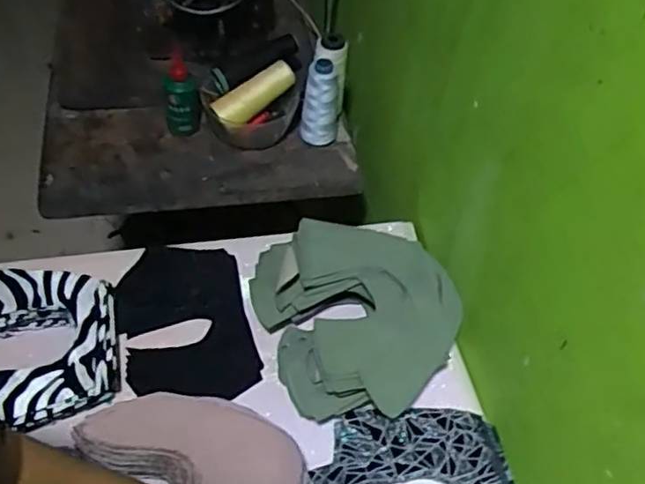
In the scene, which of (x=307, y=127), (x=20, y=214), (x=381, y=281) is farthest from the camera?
(x=20, y=214)

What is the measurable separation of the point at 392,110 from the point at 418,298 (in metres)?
0.34

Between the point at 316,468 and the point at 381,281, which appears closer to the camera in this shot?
the point at 316,468

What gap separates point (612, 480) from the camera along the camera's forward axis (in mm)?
425

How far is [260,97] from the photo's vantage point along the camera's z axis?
31.53 inches

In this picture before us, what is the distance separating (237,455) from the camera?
53.3 centimetres

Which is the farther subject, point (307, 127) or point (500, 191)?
point (307, 127)

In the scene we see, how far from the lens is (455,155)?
62.9cm

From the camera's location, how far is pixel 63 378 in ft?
1.84

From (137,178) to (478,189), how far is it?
42.0cm

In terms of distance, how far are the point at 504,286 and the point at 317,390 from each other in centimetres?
18.7

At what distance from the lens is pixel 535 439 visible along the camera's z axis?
0.52 metres

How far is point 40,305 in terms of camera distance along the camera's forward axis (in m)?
0.60

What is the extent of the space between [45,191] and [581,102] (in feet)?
1.98

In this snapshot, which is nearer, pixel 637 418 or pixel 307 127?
pixel 637 418

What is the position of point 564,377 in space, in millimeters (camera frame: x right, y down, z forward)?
(177, 99, 469)

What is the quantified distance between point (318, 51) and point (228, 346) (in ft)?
1.25

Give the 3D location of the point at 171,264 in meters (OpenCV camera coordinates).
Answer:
(-0.158, 0.024, 0.669)

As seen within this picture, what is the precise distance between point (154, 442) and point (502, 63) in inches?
16.68

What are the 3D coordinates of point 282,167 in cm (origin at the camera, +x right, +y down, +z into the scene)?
(-5.1, -9.4, 81.1)

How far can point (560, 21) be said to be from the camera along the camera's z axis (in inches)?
17.35

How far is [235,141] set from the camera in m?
0.82

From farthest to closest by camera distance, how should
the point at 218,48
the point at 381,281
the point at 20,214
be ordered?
the point at 20,214 > the point at 218,48 > the point at 381,281
